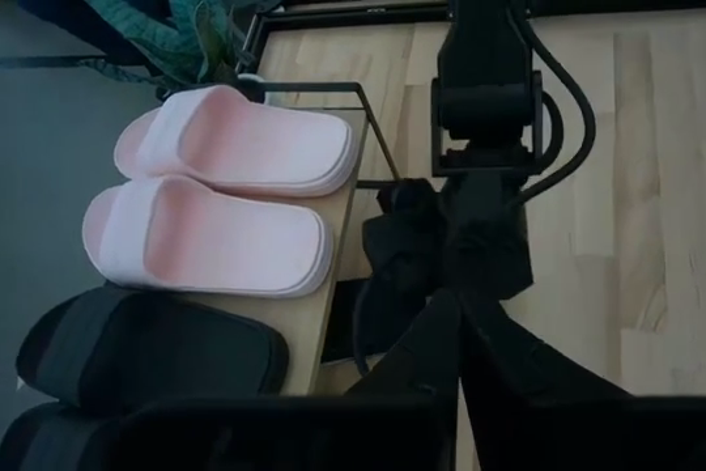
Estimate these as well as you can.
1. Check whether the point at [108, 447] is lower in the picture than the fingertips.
Yep
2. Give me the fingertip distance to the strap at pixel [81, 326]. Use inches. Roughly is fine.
13 in
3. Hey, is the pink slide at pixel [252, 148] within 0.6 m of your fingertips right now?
Yep
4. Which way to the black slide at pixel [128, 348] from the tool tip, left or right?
Left
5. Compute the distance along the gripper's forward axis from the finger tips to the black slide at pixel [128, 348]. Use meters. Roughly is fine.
0.18 m
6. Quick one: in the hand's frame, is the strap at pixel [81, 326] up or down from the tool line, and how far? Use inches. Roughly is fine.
4 in down
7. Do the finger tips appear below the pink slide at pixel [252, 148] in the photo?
Yep
